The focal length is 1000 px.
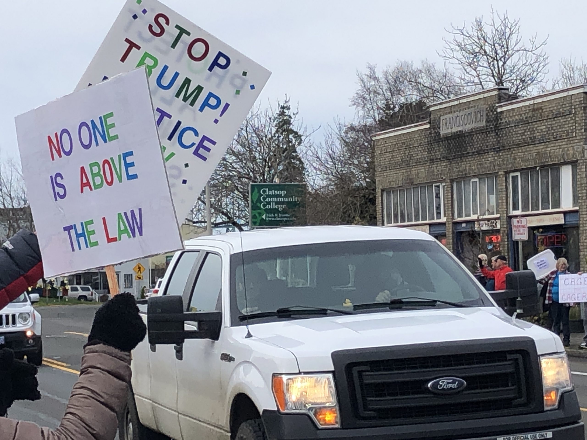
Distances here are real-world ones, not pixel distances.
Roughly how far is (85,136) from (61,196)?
28 centimetres

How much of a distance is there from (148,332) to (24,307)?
1214cm

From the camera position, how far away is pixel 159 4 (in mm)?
5840

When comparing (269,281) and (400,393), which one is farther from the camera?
(269,281)

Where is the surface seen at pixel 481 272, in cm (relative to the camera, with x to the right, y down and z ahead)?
(391, 109, 2080)

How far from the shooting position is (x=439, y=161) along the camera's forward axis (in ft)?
112

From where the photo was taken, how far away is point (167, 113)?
5.63 metres

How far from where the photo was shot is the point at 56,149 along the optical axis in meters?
4.36

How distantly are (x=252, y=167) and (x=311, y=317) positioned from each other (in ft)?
121

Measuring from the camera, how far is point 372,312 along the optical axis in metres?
5.89

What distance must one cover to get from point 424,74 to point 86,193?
60.7 metres

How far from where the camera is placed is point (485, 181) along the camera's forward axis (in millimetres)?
32188

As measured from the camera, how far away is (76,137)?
4.31m

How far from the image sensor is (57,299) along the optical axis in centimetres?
6825

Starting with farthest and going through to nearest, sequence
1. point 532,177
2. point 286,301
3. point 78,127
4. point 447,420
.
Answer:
1. point 532,177
2. point 286,301
3. point 447,420
4. point 78,127

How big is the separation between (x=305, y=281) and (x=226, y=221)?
3677 cm

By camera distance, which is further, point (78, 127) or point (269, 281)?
point (269, 281)

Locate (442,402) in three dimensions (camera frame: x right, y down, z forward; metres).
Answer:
(0.76, 0.93, 5.10)

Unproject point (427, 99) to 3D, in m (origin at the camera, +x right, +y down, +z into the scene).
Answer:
(7.87, -7.13, 59.00)

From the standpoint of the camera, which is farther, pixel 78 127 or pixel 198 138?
pixel 198 138

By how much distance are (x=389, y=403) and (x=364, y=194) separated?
41454 millimetres

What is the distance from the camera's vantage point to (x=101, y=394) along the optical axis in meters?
2.79

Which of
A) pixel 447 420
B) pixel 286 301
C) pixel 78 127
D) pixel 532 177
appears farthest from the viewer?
pixel 532 177
